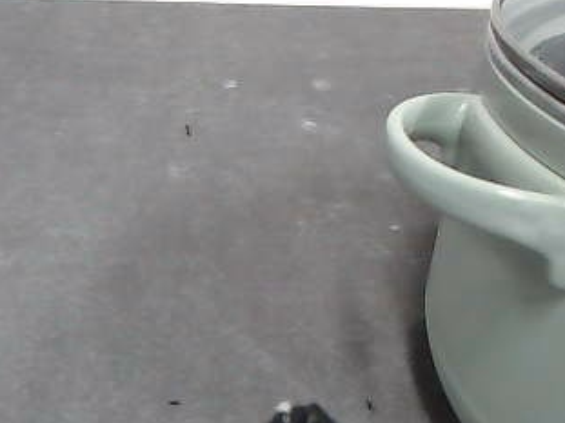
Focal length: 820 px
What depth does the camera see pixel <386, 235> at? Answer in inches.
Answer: 16.3
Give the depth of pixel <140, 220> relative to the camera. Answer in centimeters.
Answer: 41.9
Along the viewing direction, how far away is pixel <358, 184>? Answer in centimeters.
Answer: 46.2
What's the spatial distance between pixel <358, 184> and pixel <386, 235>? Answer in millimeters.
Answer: 55
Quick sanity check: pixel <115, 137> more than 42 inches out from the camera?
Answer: no
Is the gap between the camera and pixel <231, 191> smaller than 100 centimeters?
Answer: yes
